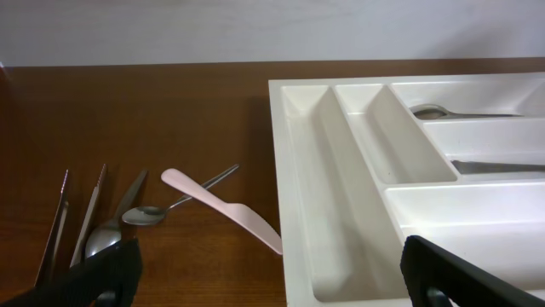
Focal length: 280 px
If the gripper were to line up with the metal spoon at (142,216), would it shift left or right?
left

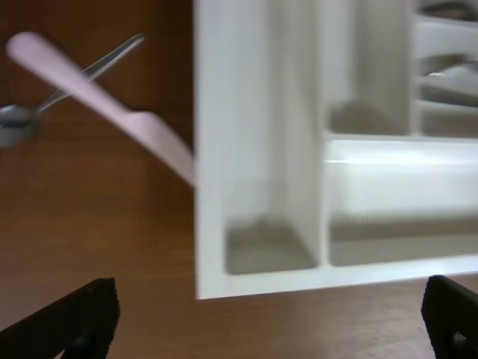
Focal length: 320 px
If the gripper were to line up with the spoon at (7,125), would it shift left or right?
left

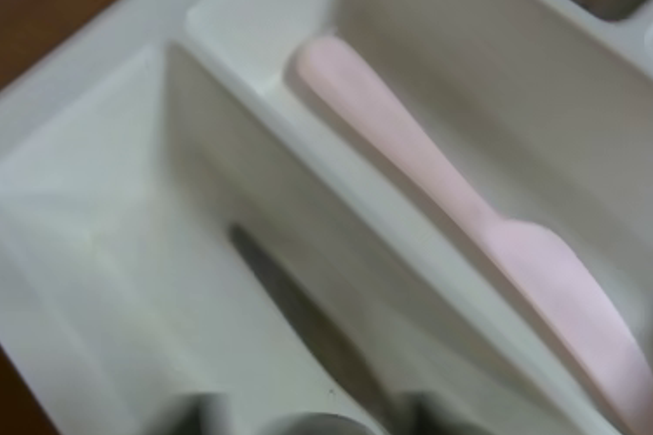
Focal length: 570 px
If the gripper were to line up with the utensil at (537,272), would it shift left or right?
right

